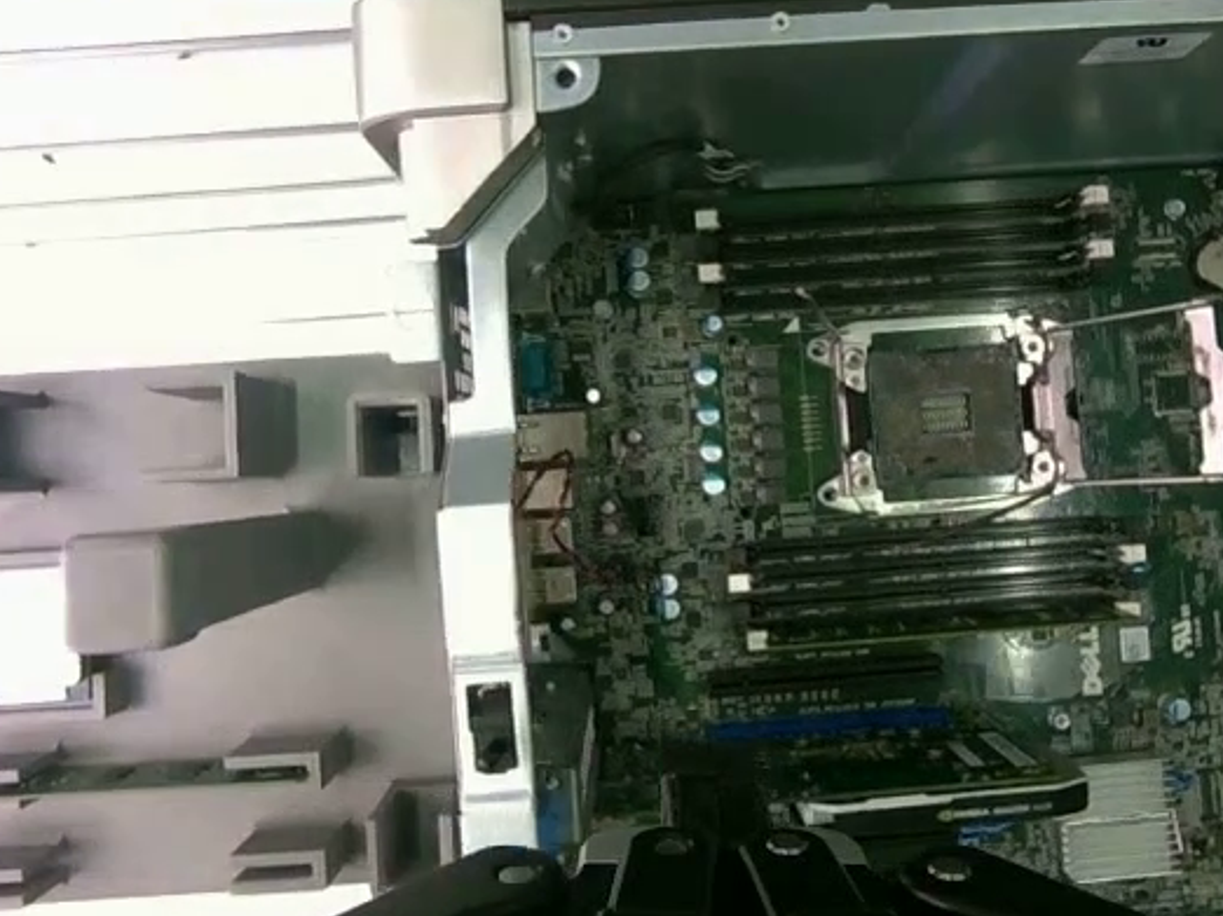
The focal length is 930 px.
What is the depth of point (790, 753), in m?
0.33
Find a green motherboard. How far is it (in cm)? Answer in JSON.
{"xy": [910, 479], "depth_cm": 35.6}
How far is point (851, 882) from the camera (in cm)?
10.8
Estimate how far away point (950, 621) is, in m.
0.36
